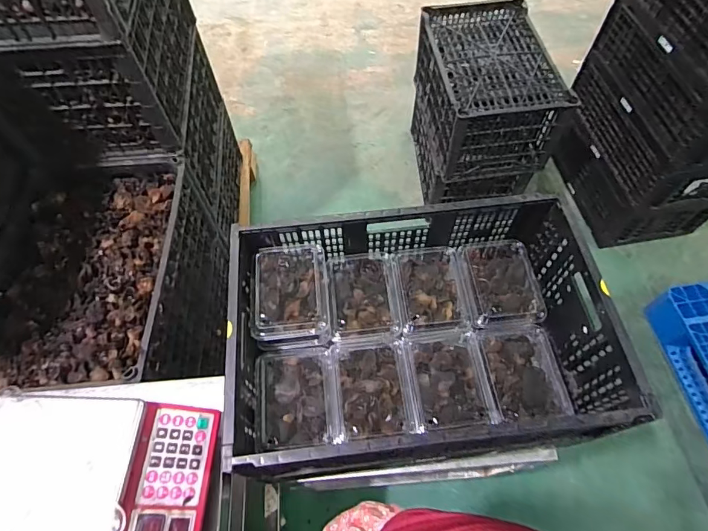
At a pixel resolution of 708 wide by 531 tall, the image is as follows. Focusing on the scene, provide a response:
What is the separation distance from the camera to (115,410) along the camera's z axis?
56.9 centimetres

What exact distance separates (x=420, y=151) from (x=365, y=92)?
1.526 ft

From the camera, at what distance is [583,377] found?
733 mm

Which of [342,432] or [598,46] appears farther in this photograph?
[598,46]

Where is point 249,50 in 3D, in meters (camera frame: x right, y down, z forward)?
(-0.542, -1.120, 2.247)

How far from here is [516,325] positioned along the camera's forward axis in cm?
77.9

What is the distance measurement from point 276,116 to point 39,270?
1.371 metres

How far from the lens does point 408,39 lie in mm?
2251

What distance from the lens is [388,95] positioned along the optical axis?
1.999 meters

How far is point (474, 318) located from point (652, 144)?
1.005m

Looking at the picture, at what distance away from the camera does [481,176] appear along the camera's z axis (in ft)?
4.845

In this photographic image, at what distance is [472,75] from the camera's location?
1.321 metres

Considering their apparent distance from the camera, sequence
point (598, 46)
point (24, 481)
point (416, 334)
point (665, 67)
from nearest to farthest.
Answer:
point (24, 481), point (416, 334), point (665, 67), point (598, 46)

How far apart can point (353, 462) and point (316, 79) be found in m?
1.879

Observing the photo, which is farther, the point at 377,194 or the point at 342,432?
the point at 377,194

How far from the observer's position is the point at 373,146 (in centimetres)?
197.4

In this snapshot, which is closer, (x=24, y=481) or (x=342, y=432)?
(x=24, y=481)

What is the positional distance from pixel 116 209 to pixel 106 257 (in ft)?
0.447

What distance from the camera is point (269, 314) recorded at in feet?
2.348

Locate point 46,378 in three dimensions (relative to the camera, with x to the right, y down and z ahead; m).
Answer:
(-0.568, 0.209, 0.797)

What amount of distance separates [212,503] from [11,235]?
77.2 centimetres

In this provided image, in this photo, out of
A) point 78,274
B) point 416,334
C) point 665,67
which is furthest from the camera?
point 665,67

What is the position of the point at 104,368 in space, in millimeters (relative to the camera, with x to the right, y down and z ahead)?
(-470, 195, 812)
